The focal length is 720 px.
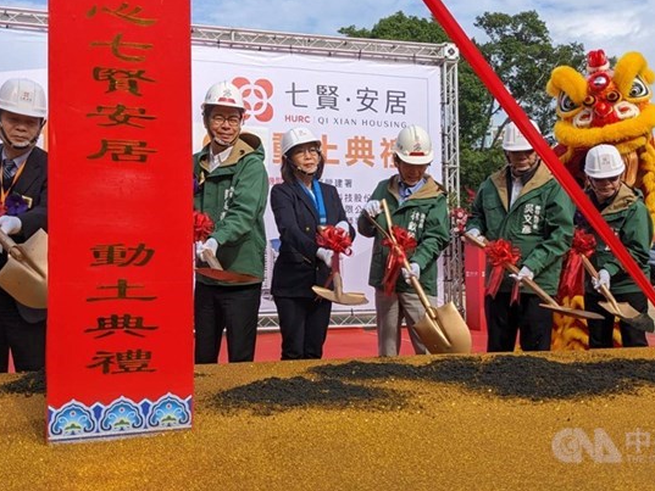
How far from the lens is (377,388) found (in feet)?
7.33

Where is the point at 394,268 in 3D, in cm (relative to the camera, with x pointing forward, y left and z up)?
(369, -35, -12)

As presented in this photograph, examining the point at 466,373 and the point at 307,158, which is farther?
the point at 307,158

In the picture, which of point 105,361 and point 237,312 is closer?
point 105,361

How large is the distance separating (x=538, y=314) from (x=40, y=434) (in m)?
2.77

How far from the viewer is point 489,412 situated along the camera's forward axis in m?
2.03

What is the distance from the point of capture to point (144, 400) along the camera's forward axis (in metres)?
1.84

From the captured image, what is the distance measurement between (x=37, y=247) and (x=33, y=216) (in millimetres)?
240

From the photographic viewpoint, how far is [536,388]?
2294 millimetres

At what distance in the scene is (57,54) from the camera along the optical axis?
5.83ft

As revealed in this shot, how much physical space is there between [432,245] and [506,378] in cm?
142

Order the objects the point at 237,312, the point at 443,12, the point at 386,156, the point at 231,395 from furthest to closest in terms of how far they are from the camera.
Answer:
the point at 386,156
the point at 237,312
the point at 443,12
the point at 231,395

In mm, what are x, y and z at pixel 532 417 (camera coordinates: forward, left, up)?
(2002, -575, -482)

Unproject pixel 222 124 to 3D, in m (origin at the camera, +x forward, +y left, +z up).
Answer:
(3.56, 0.52, 0.60)

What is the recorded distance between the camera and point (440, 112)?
25.1 ft

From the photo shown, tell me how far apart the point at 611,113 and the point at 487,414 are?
406 cm

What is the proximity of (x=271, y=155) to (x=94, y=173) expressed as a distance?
17.5ft

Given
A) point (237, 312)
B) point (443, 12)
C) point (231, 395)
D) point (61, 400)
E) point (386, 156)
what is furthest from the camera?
point (386, 156)

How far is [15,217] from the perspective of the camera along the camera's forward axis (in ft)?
9.26

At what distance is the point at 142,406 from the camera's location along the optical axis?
1833mm

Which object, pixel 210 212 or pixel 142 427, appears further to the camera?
pixel 210 212

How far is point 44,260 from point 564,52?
65.1 feet

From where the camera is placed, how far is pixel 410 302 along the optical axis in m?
3.80
